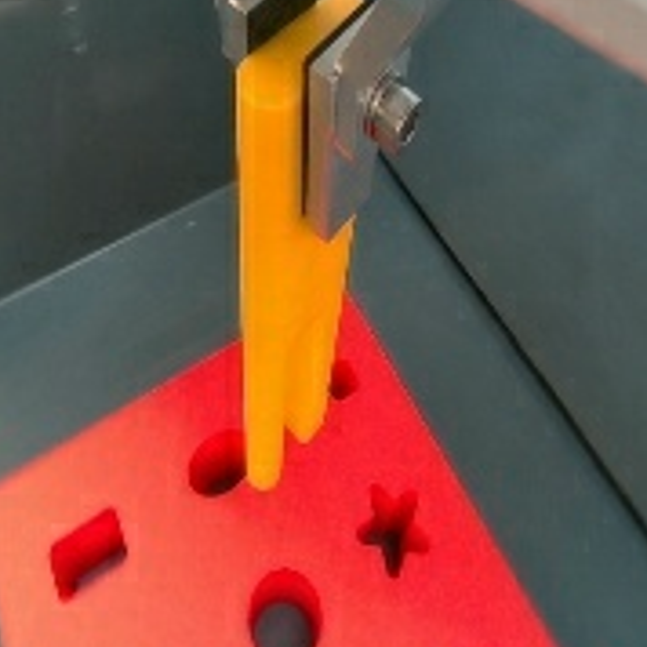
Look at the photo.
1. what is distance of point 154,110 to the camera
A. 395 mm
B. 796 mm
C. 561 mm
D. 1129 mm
A.
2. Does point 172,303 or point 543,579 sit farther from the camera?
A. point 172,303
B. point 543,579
A.
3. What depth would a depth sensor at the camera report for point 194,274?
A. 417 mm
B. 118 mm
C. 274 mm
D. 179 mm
A.
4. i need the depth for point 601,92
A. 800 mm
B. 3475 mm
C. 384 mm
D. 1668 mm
C.
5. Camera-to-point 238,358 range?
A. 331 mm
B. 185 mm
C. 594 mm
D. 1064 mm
A.
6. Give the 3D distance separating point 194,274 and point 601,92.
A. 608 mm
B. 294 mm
B.
